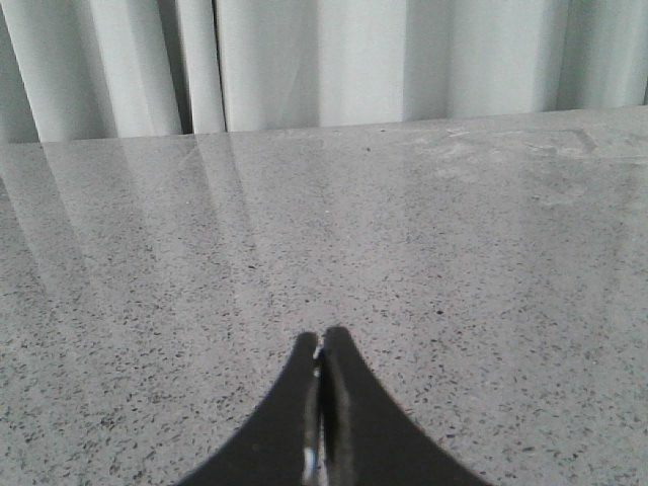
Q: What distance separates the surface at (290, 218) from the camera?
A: Approximately 398 millimetres.
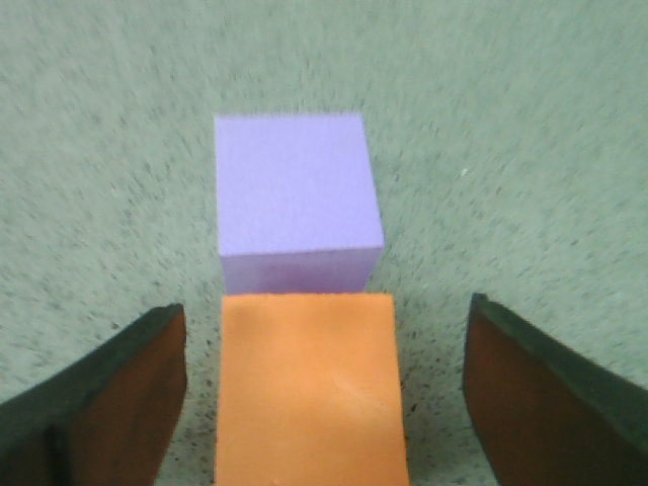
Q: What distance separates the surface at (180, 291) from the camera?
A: Approximately 229 millimetres.
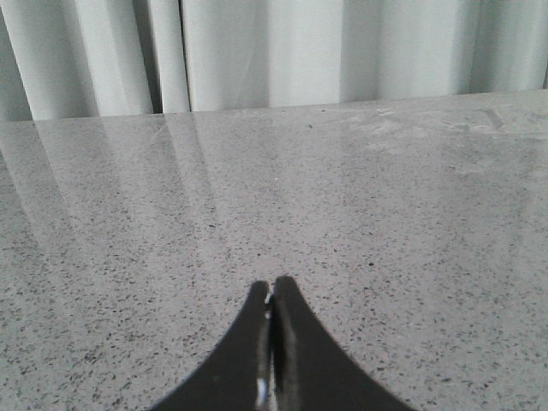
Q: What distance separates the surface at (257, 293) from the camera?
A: Approximately 104 millimetres.
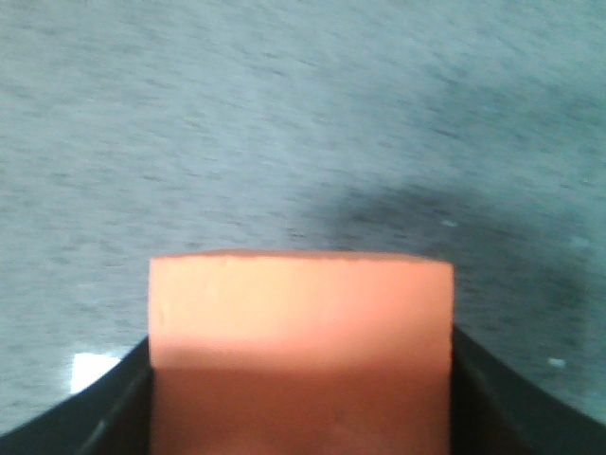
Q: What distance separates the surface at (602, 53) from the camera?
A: Approximately 209 millimetres.
